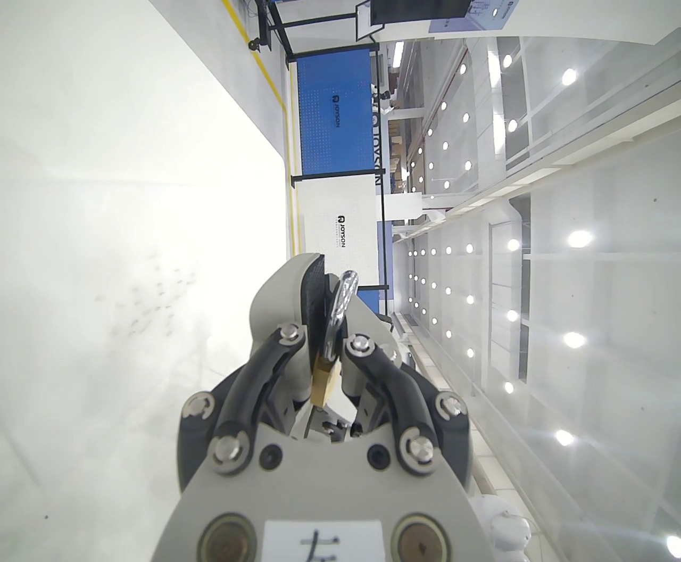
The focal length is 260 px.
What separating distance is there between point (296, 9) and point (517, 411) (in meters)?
6.46

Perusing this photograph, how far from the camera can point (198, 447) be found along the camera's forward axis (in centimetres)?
6.2

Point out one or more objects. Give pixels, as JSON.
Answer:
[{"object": "silver shackle", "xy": [341, 297]}]

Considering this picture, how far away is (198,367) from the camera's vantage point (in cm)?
33.4

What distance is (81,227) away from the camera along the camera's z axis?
0.595 ft

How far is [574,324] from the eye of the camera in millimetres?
3287

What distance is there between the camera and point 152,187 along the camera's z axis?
250 millimetres

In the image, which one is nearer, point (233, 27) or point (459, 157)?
point (233, 27)

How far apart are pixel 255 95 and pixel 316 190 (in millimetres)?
1234

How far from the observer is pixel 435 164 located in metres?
6.45

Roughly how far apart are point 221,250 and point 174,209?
0.11m

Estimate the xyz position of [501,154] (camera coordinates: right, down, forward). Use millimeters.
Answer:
(3065, -2274, 4406)

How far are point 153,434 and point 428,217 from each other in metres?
6.56

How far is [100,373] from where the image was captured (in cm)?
19.8

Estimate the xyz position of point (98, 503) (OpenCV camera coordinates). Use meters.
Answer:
(-0.195, 0.186, 0.188)

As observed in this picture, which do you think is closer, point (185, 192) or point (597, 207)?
point (185, 192)

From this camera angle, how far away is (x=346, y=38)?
263.9 centimetres

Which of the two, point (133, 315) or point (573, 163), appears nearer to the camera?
point (133, 315)
